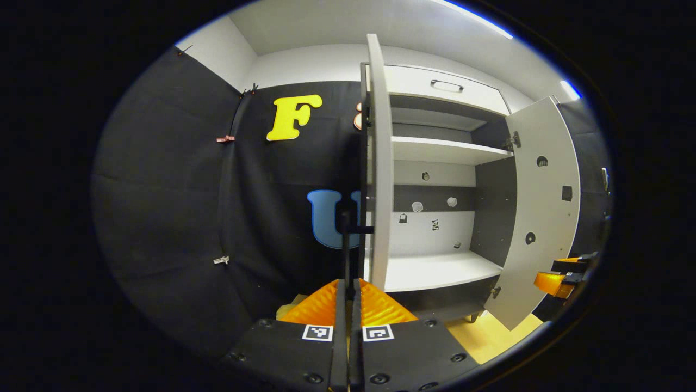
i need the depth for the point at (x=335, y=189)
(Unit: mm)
781 mm.
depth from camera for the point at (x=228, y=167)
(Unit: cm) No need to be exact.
74 cm.
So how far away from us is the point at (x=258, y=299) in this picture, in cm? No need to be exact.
82 cm.
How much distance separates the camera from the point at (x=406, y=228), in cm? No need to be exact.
69 cm.
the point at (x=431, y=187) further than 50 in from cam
No.
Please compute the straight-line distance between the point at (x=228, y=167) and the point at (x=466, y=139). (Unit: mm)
1174 mm.
